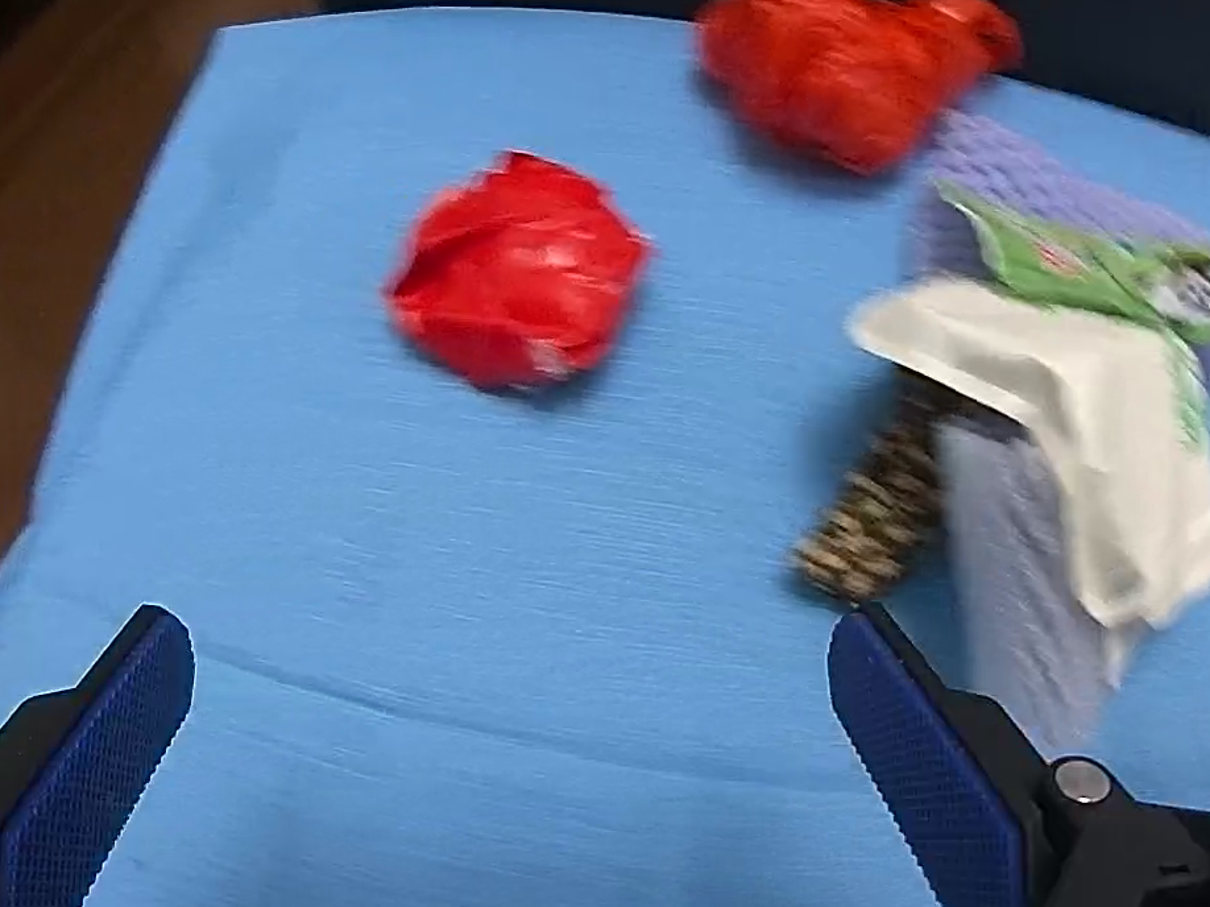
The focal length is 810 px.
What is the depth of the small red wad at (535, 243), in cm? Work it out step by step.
Real size ~ 7.6 cm
Endpoints: (463, 379), (575, 171)
Size in pixels = sqrt((575 - 463)**2 + (379 - 171)**2) = 236 px
Distance = focal length * real size / size in pixels = 810 * 7.6 / 236 = 26.1 cm
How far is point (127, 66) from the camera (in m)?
0.984
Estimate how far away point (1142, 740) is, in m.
0.164
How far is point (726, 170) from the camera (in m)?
0.289
